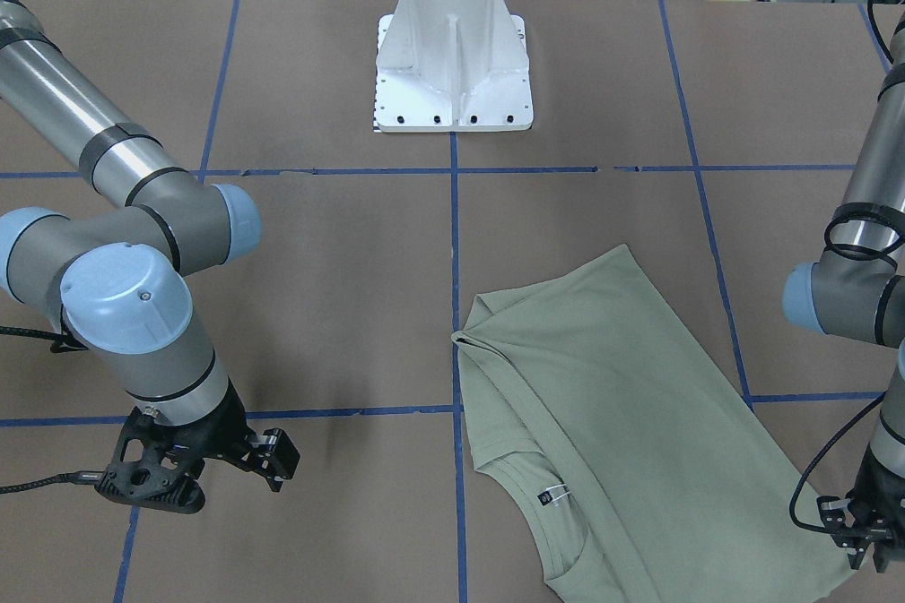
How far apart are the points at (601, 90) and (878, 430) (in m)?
0.744
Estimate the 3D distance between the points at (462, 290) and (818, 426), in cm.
53.1
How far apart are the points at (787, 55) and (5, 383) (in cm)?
135.7
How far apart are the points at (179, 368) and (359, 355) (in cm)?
37.6
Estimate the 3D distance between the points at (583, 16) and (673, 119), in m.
0.282
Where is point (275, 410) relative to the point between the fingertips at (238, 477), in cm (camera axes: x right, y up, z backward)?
-0.7, 5.6, -13.4
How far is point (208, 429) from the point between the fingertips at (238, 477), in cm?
15.9
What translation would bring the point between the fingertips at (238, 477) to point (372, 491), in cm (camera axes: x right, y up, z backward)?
13.0, -4.1, -9.6
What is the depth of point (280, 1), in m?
1.131
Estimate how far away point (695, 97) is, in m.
1.088
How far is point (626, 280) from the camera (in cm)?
91.7
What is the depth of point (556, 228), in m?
0.965
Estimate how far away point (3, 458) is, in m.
0.782
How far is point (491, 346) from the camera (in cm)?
85.1
